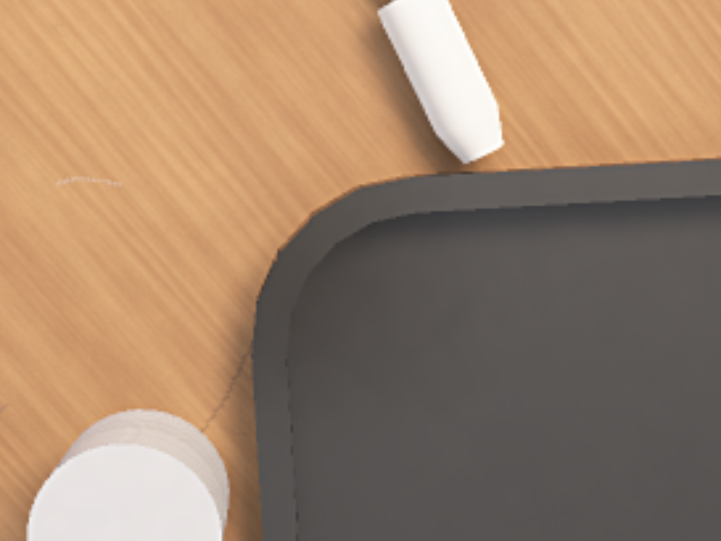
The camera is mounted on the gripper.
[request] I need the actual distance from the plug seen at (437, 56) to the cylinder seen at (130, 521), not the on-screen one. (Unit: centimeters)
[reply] 9.8 cm
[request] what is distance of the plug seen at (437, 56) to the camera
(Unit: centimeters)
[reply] 22.2 cm
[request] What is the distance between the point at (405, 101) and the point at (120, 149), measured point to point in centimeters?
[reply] 5.4 cm
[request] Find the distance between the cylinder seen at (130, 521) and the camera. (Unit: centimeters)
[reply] 21.1 cm
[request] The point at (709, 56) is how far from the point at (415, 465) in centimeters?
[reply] 9.5 cm
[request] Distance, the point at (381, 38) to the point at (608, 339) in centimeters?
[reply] 7.2 cm
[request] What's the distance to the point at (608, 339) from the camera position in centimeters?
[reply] 23.8 cm
